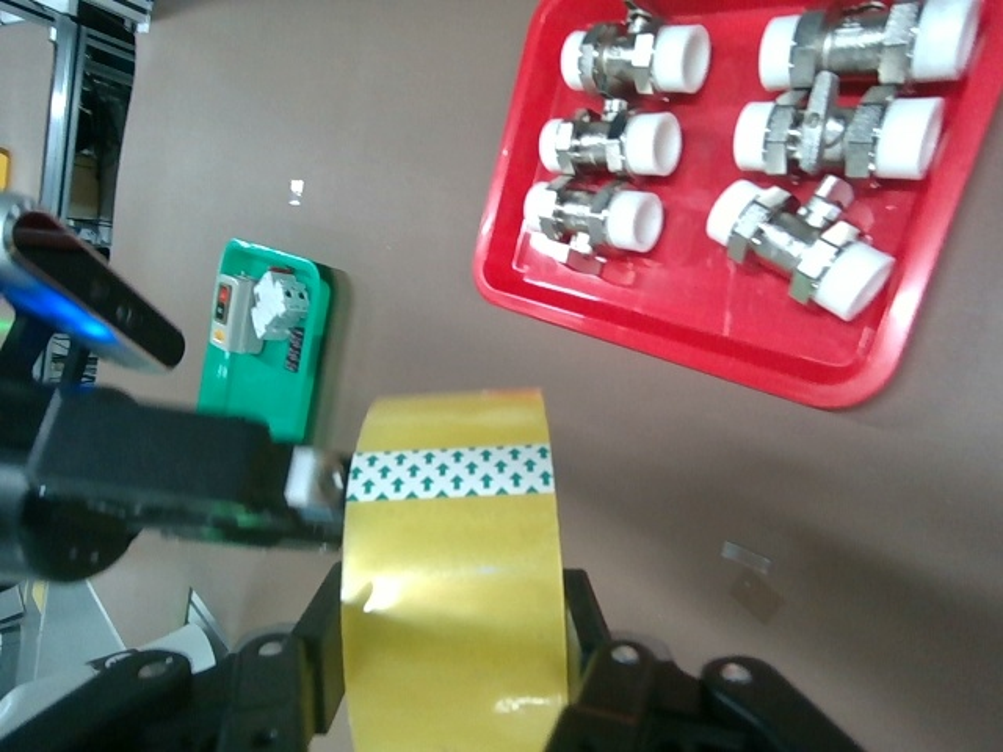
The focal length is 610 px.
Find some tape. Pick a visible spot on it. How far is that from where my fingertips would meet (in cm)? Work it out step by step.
Where the fingertips would meet: pixel (465, 599), depth ≈ 16.4 cm
Tape: pixel (455, 635), depth ≈ 13.1 cm
Forward = object depth − fingertip depth = 13.1 − 16.4 = -3.3 cm
Right of the fingertips ≈ 0.0 cm
Down from the fingertips ≈ -0.4 cm
Total distance = √(forward² + right² + down²) = √((-3.3)² + 0.0² + (-0.4)²) = 3.3 cm
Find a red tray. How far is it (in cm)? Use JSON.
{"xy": [677, 304], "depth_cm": 43.2}
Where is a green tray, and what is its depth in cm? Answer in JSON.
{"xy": [256, 387], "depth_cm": 81.3}
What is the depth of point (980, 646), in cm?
32.1
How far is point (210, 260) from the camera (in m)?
0.926
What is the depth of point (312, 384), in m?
0.724
